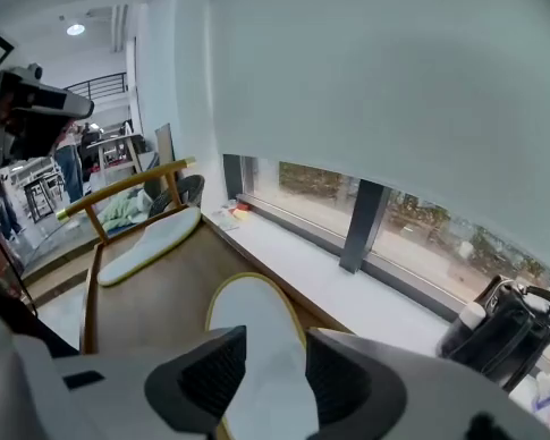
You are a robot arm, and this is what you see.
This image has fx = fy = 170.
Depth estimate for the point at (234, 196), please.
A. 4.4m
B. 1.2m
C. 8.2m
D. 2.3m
B
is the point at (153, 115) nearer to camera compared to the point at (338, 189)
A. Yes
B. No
B
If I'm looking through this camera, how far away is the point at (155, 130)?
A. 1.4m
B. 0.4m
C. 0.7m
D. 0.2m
A
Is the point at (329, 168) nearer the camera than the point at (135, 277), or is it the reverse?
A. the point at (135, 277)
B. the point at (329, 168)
A
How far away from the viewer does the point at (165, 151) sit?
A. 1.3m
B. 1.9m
A
